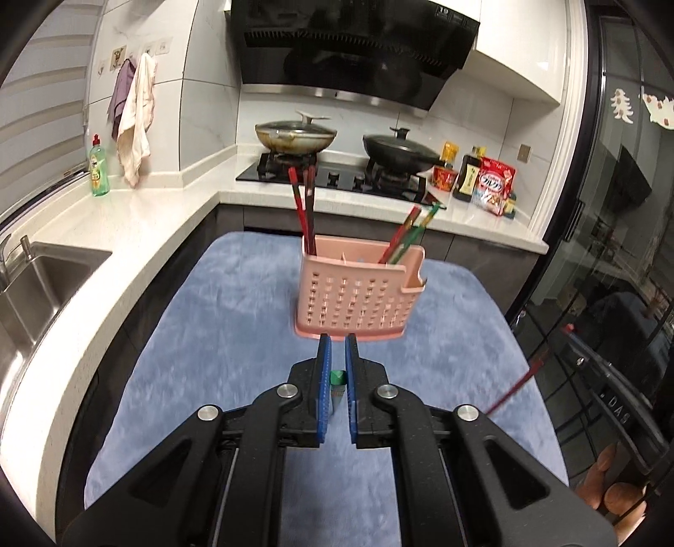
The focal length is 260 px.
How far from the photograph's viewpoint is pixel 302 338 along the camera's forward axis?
394 millimetres

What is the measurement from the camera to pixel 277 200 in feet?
2.41

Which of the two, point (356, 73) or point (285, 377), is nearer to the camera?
point (285, 377)

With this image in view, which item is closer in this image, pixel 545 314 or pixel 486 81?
pixel 486 81

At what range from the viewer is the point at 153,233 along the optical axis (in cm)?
45.7

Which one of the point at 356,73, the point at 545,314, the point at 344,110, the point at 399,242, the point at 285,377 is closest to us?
the point at 285,377

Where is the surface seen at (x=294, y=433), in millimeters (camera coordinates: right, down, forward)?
(-12, 46, 63)

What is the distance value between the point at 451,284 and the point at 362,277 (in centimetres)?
35.9

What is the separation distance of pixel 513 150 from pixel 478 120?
0.26m

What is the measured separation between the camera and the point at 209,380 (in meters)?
0.30

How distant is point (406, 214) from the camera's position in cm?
78.6

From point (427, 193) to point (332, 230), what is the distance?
479mm

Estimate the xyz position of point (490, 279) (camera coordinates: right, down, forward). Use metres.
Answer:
(0.655, 0.026, 0.977)

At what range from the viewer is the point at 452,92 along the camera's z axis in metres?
1.01

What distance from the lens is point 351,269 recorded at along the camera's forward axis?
0.33 meters

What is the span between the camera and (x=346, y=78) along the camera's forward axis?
2.933ft

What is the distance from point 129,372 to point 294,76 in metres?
1.20

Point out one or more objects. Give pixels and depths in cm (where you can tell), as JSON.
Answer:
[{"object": "sink", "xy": [38, 286]}, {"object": "pink holder", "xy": [358, 290], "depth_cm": 35.3}, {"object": "green chopstick", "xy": [338, 379]}, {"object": "white counter", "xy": [139, 219], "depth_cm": 49.8}, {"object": "green soap bottle", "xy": [99, 168]}, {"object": "blue cloth", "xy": [211, 337], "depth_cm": 35.7}]
